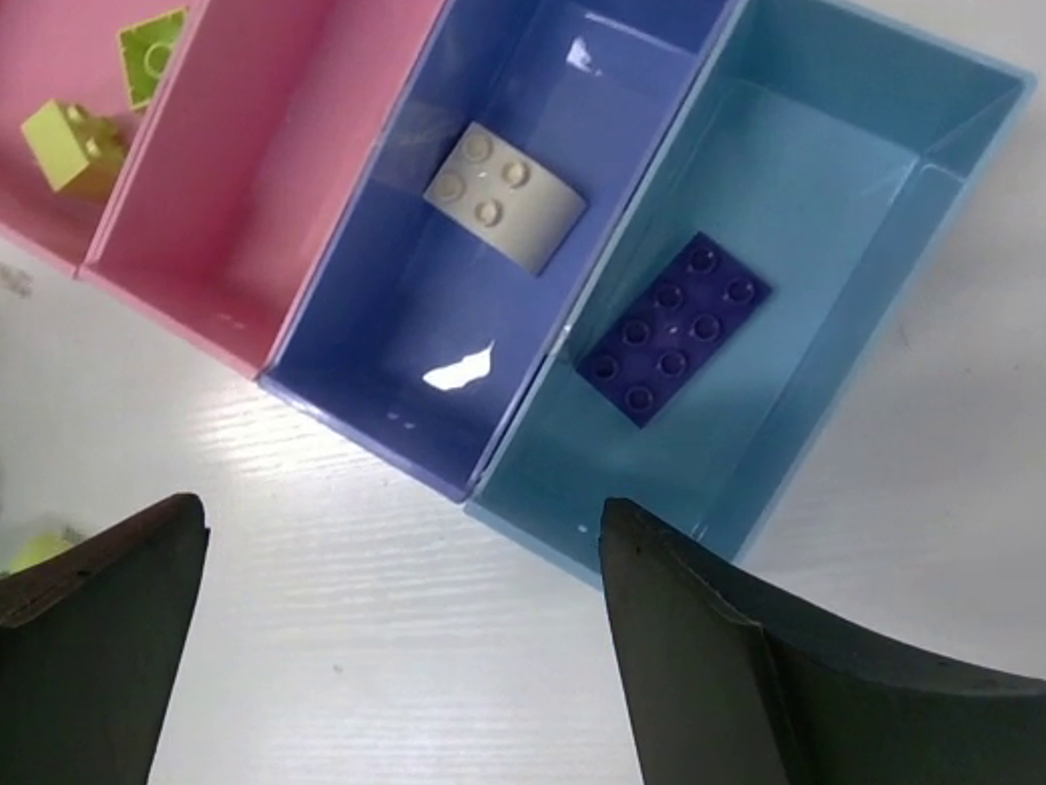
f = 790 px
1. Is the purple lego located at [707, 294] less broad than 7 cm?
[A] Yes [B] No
A
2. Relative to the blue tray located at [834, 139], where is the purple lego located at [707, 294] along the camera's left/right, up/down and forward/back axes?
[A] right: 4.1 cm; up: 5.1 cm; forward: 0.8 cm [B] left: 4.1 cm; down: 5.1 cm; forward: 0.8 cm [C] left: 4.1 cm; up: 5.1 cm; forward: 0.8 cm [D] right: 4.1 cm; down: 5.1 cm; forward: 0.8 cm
B
